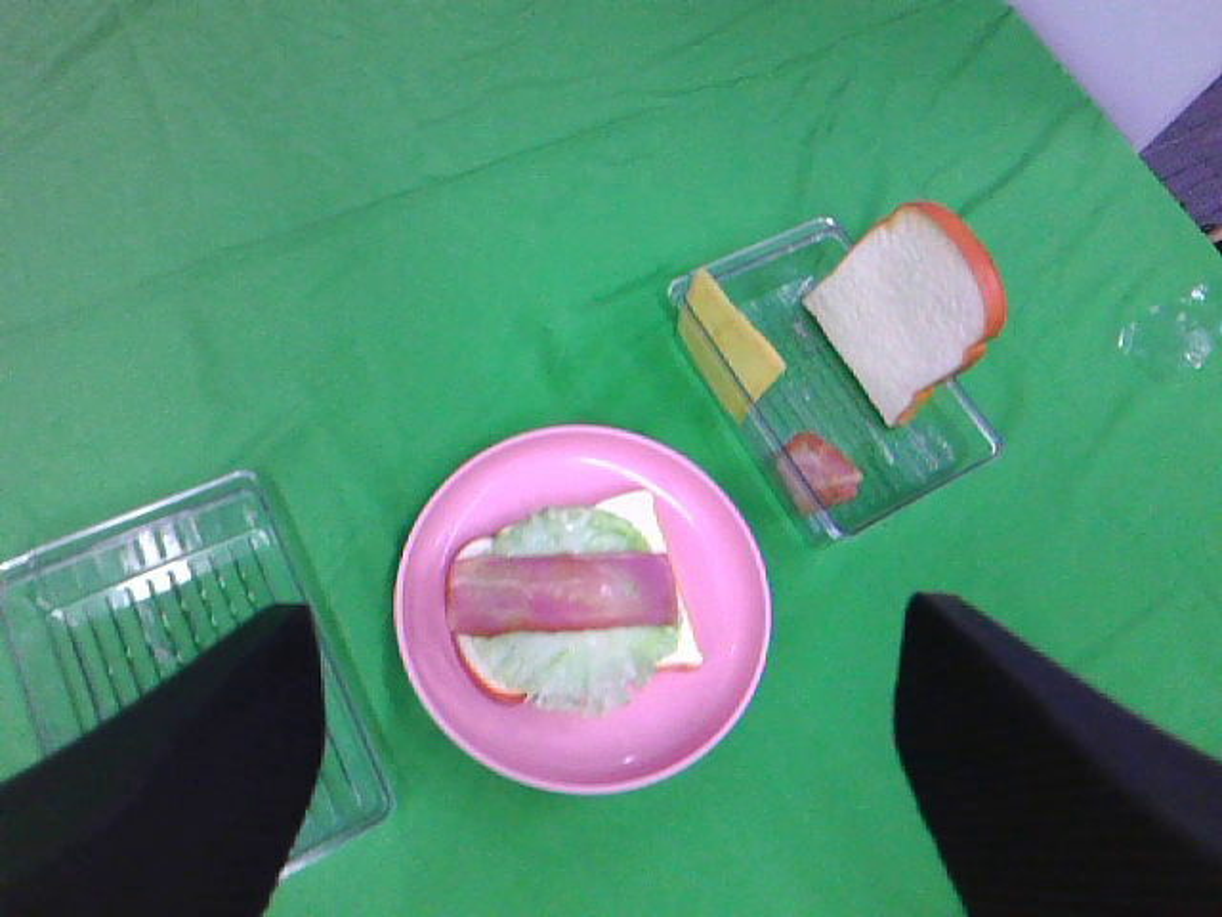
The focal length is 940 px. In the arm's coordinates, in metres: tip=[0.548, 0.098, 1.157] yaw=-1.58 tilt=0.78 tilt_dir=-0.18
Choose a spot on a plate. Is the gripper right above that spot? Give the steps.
Plate: pixel (621, 749)
Where the gripper would land: (456, 780)
Offset right in the image ≈ 0.087 m
Offset up in the image ≈ 0.016 m
Image right, in the arm's axes = (cos(yaw), sin(yaw)) = (cos(-1.58), sin(-1.58)) = (-0.009, -1.000)
Image up, in the arm's axes = (-sin(yaw), cos(yaw)) = (1.000, -0.009)
Move = offset right * image right + offset up * image up = 0.087 * (-0.009, -1.000) + 0.016 * (1.000, -0.009) = (0.015, -0.087) m
New position = tip + move = (0.548, 0.098) + (0.015, -0.087) = (0.563, 0.011) m
Distance to move = sqrt(0.015^2 + (-0.087)^2) = 0.088 m
Lined up (within 0.02 m)? 0.088 >= 0.02, so no
